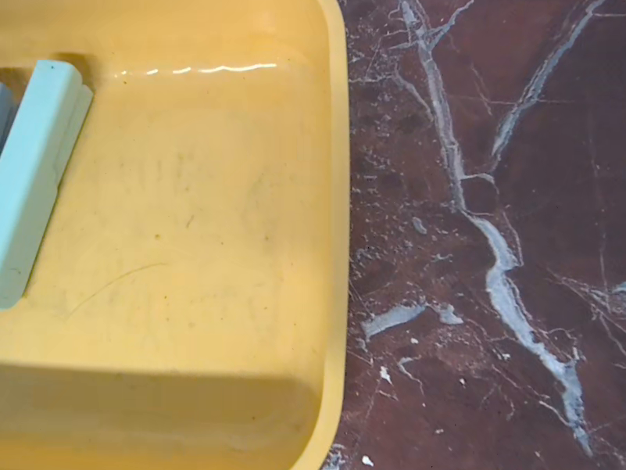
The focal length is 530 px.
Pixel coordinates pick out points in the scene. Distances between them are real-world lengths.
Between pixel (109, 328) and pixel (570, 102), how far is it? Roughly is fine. around 28 centimetres
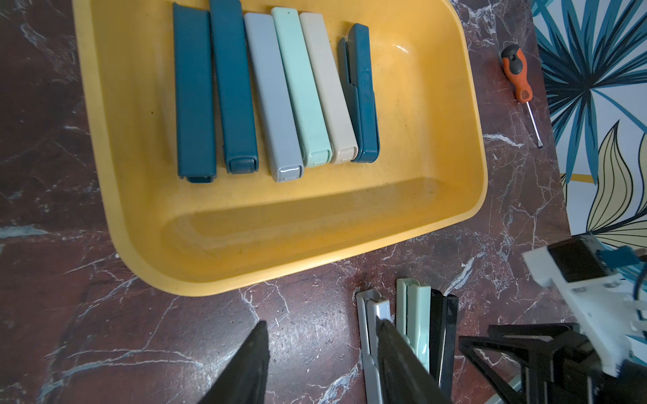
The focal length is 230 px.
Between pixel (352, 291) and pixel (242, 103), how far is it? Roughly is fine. around 22 centimetres
